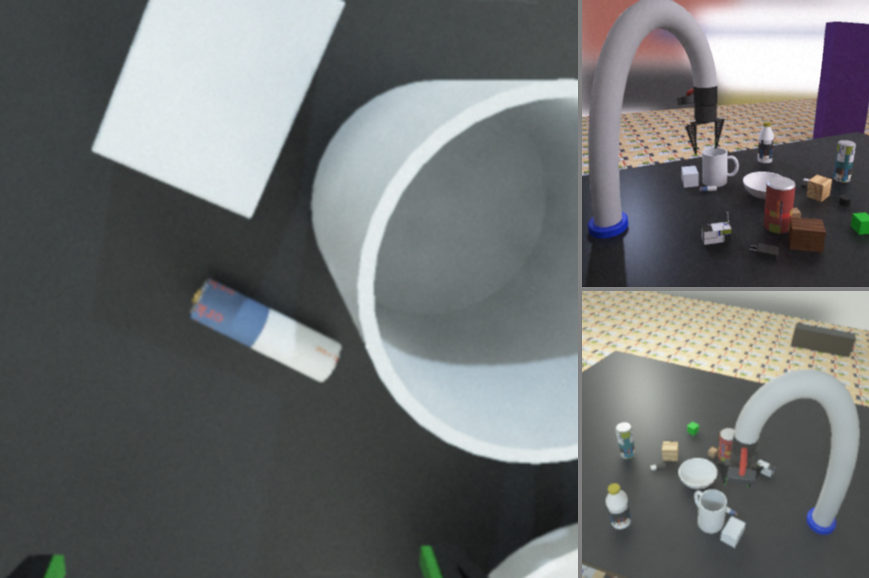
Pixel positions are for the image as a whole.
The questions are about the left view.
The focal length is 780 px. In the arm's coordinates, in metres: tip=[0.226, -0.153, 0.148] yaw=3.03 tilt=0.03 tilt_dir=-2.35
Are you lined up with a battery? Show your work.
Battery: at (264, 330)
Spot straight below the gripper: (241, 341)
Gap right in the image ≈ 0.008 m
Gap up in the image ≈ 0.005 m
Image right, in the arm's axes = (cos(yaw), sin(yaw)) = (cos(3.03), sin(3.03)) = (-0.994, 0.111)
Image up, in the arm's axes = (-sin(yaw), cos(yaw)) = (-0.111, -0.994)
Move = gap right × image right + gap up × image up = 0.008 × (-0.994, 0.111) + 0.005 × (-0.111, -0.994) = (-0.009, -0.004) m
Goal = tip + move = (0.226, -0.153) + (-0.009, -0.004) = (0.217, -0.157) m
Length of the move = √((-0.009)² + (-0.004)²) = 0.010 m
Lined up (within 0.02 m)? 0.010 < 0.02, so yes
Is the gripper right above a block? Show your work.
Block: at (216, 73)
Spot straight below the gripper: (241, 341)
Gap right in the image ≈ -0.006 m
Gap up in the image ≈ 0.086 m
Image right, in the arm's axes = (cos(yaw), sin(yaw)) = (cos(3.03), sin(3.03)) = (-0.994, 0.111)
Image up, in the arm's axes = (-sin(yaw), cos(yaw)) = (-0.111, -0.994)
Move = gap right × image right + gap up × image up = -0.006 × (-0.994, 0.111) + 0.086 × (-0.111, -0.994) = (-0.004, -0.086) m
Goal = tip + move = (0.226, -0.153) + (-0.004, -0.086) = (0.222, -0.239) m
Length of the move = √((-0.004)² + (-0.086)²) = 0.086 m
Lined up (within 0.02 m)? 0.086 ≥ 0.02, so no
